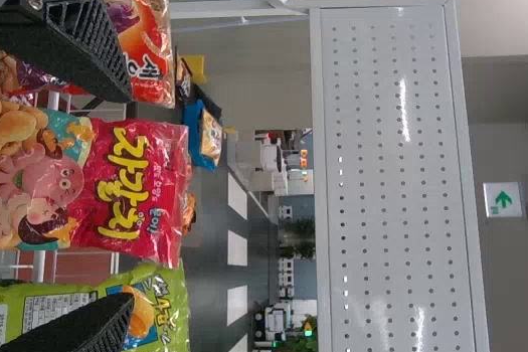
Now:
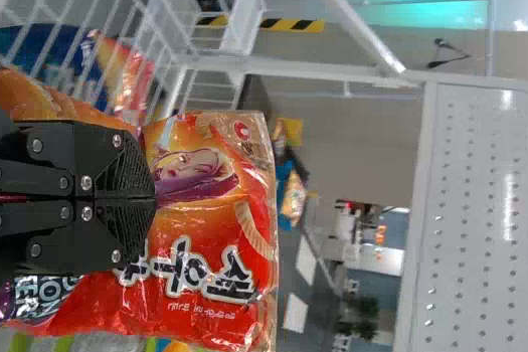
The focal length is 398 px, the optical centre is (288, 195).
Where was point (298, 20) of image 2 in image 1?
out of view
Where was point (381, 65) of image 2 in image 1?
out of view
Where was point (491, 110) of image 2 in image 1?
[369, 27]
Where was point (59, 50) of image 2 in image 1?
out of view
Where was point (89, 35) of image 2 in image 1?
out of view
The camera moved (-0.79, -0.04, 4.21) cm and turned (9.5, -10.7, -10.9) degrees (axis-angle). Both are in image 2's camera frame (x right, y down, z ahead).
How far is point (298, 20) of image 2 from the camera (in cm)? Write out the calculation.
Same point in image 1: out of view, so can't triangulate
Estimated depth ≈ 213.7 cm
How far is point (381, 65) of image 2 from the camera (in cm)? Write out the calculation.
Same point in image 1: out of view, so can't triangulate
Estimated depth ≈ 48.9 cm
